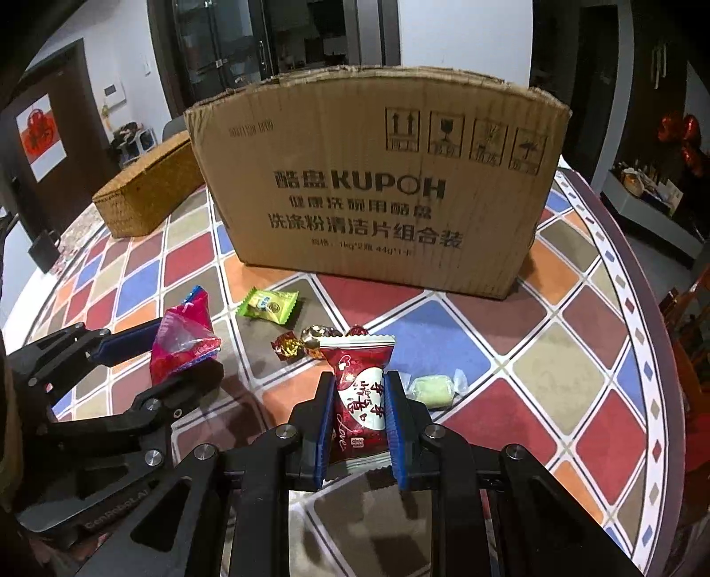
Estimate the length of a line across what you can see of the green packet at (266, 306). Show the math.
True span ≈ 2.2 cm
Edge pixels: (263, 319), (270, 290)
Span in the image = √((270 - 263)² + (319 - 290)²) = 30 px
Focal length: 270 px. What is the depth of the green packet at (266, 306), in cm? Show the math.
Distance = focal length × true span / span in the image = 270 × 2.2 / 30 = 19.8 cm
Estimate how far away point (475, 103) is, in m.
0.089
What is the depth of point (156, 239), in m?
0.299
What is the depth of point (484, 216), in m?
0.138
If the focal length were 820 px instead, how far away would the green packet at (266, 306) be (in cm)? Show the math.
Distance = focal length × true span / span in the image = 820 × 2.2 / 30 = 60.1 cm
